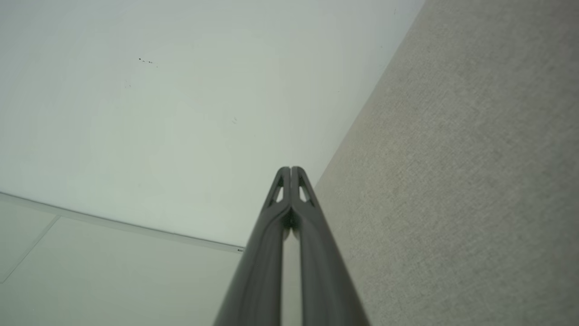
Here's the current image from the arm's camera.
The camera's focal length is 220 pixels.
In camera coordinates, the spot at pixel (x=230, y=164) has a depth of 73.2 cm.
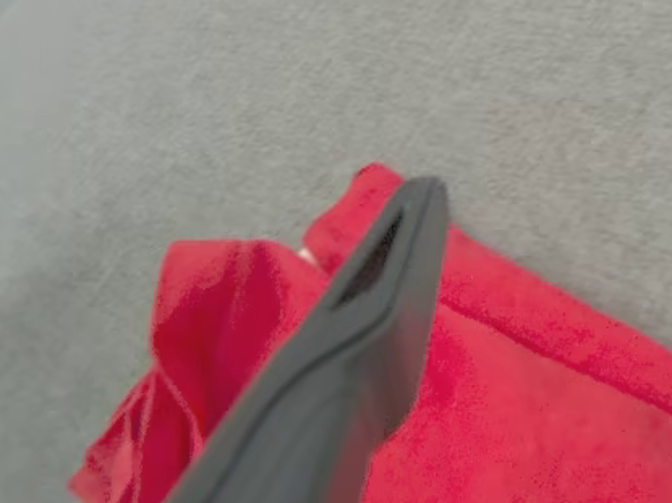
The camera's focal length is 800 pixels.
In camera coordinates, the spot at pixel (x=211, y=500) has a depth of 7.2 cm.
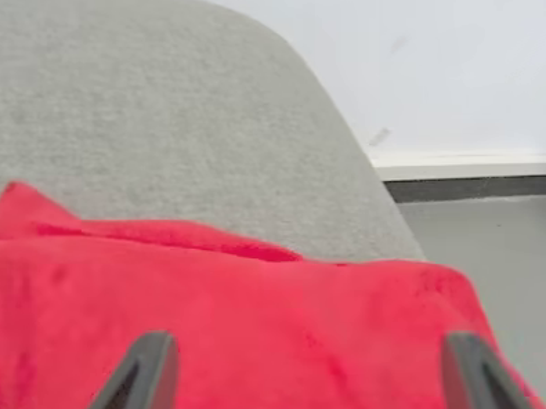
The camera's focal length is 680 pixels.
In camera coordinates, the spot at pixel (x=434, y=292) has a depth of 25.0 cm.
